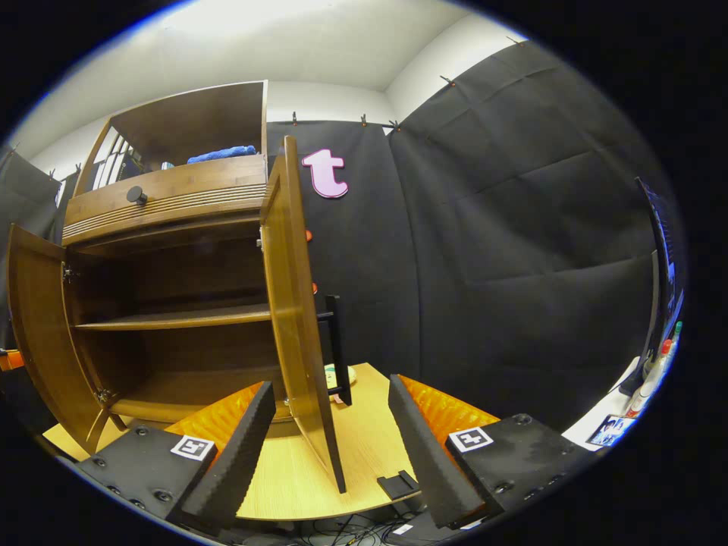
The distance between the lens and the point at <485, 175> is 82.3 cm.
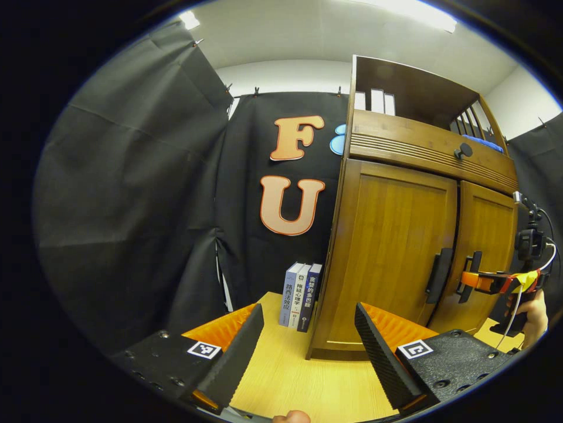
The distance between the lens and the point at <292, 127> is 95.0 cm.
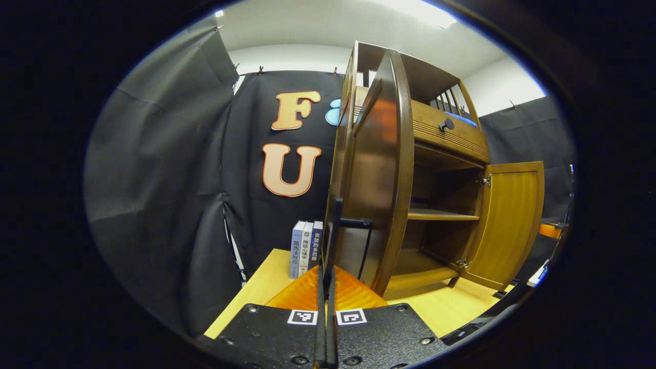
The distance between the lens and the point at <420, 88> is 65.5 cm.
